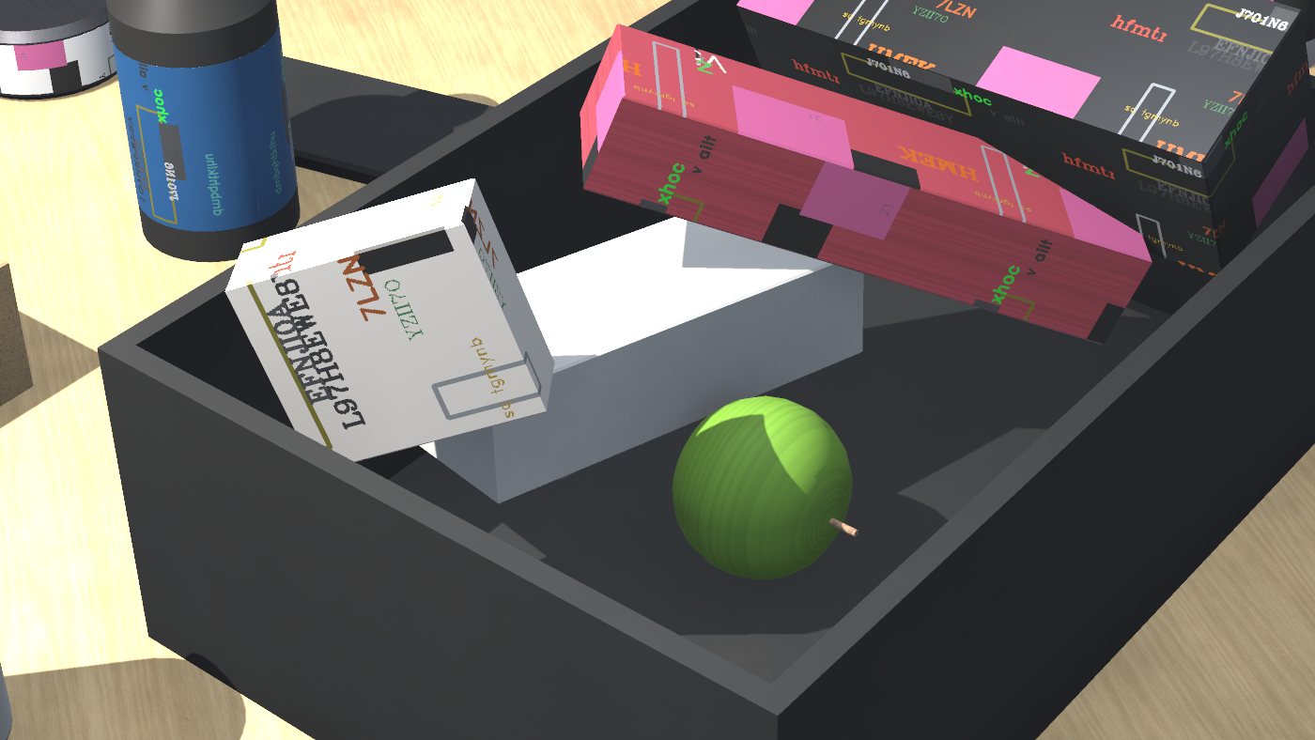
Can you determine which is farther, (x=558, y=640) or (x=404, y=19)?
(x=404, y=19)

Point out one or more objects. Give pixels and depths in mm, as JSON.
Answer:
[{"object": "box", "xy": [851, 186], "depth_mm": 828}]

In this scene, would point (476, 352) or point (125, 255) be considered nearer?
point (476, 352)

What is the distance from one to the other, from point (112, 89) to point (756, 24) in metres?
0.36

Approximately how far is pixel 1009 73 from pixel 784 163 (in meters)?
0.09

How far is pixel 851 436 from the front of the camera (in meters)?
0.91

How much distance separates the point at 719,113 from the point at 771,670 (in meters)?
0.18

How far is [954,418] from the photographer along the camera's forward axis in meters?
0.92

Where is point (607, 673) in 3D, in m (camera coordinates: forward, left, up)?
(0.672, 0.014, -0.082)

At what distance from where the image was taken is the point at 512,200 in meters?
0.89

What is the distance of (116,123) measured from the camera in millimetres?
1106

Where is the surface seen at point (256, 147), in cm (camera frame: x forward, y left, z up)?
(99.5, 16.1, 8.9)

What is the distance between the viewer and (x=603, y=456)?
822 mm

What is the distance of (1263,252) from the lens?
800 millimetres

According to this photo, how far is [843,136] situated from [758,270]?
0.05 meters

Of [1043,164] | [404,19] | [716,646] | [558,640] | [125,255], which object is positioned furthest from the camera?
[404,19]

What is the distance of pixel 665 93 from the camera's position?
816 mm

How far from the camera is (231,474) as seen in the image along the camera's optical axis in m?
0.75
